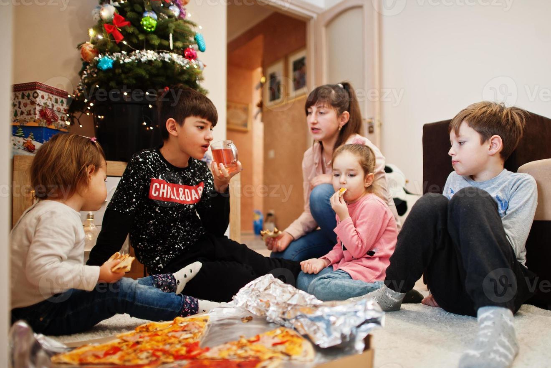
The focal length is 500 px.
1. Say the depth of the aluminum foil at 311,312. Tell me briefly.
Close to 1059 millimeters.
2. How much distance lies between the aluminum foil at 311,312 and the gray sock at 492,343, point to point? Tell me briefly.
Estimated: 384 millimeters.
